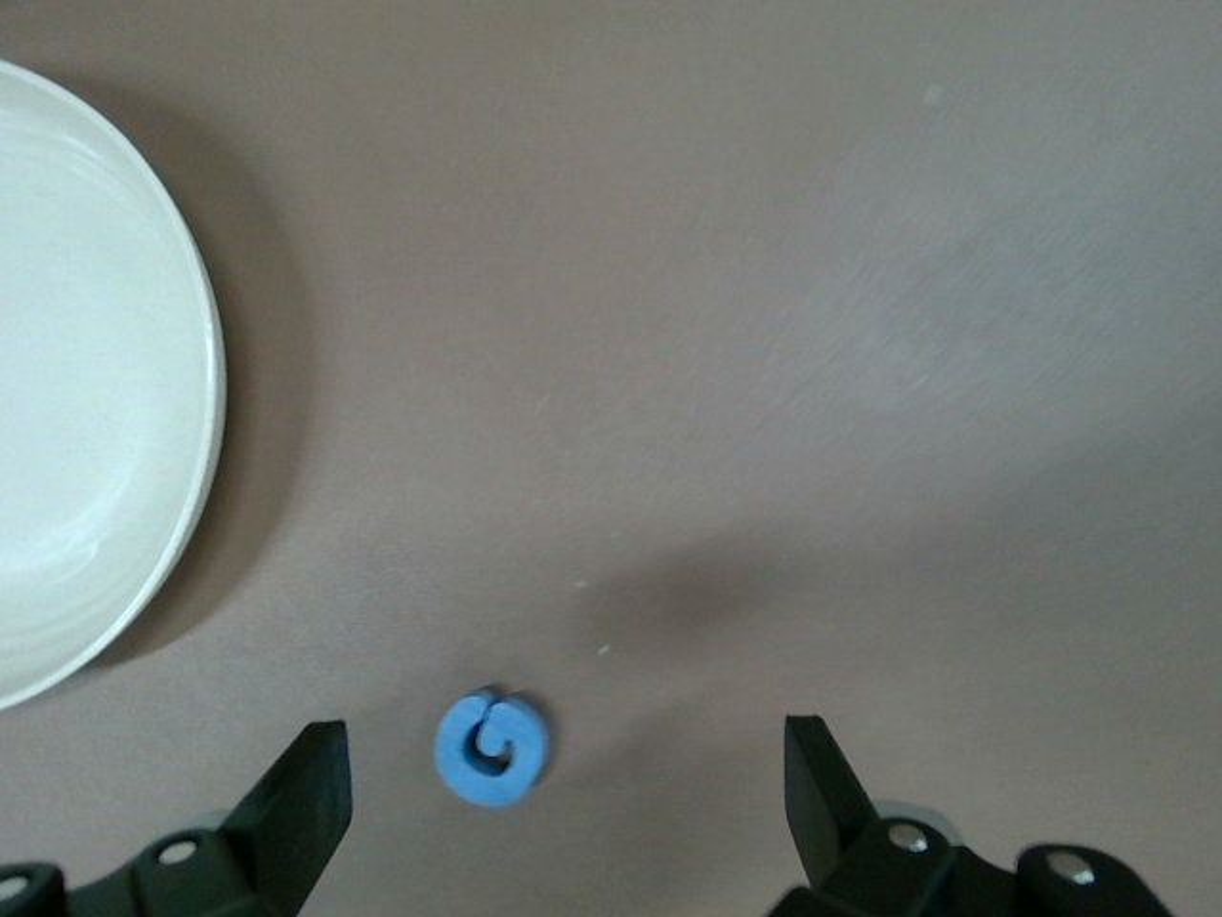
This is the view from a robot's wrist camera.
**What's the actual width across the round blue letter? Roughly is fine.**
3 centimeters

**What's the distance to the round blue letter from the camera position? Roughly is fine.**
21 centimeters

